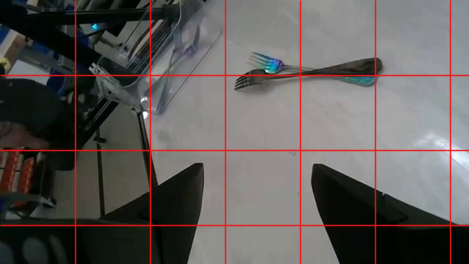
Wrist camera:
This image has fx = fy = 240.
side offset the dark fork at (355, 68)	12 cm right.
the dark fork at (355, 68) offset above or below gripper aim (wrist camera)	3 cm up.
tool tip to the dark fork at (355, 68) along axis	18 cm.
